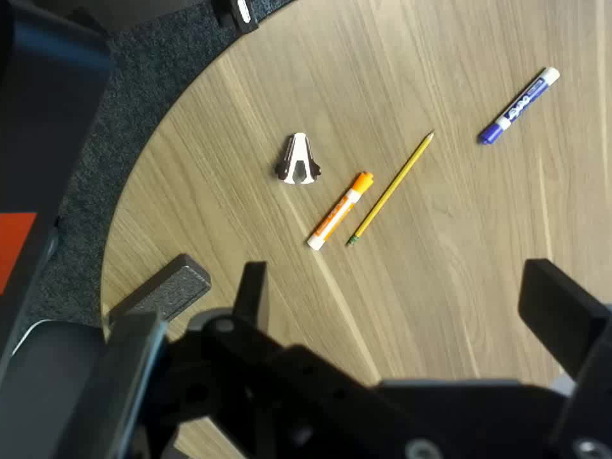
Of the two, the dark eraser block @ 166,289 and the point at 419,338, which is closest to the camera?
dark eraser block @ 166,289
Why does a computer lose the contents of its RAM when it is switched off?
Ordinary RAM is volatile, so it needs constant power to hold its data.
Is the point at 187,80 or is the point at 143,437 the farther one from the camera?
point at 187,80
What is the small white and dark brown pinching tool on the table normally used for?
Removing staples from paper.
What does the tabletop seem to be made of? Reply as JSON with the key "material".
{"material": "wood or wood-look laminate"}
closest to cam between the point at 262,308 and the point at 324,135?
point at 262,308
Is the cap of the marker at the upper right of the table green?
No, it's blue or purple.
